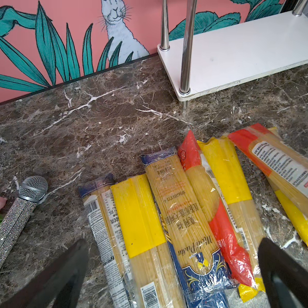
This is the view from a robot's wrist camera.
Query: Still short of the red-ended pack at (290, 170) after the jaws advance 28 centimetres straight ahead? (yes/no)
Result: No
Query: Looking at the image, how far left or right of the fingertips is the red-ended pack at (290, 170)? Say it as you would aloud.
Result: Right: nineteen centimetres
